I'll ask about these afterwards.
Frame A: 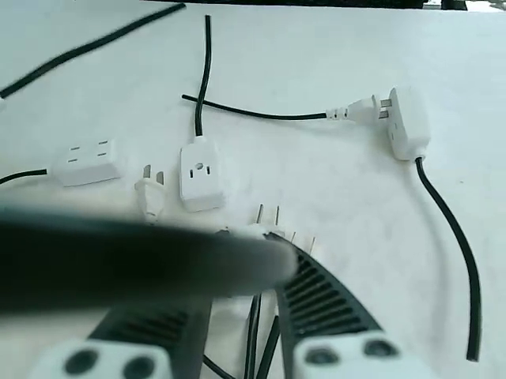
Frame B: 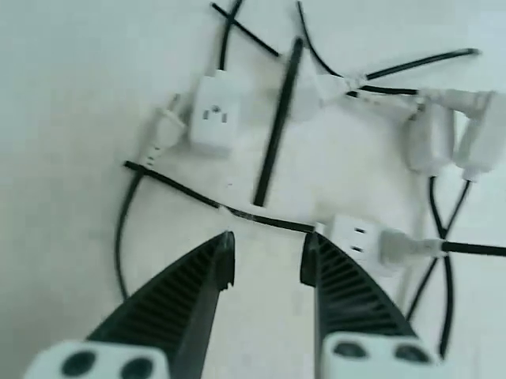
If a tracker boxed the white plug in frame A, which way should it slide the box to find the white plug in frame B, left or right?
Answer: right
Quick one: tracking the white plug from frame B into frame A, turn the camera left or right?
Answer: left
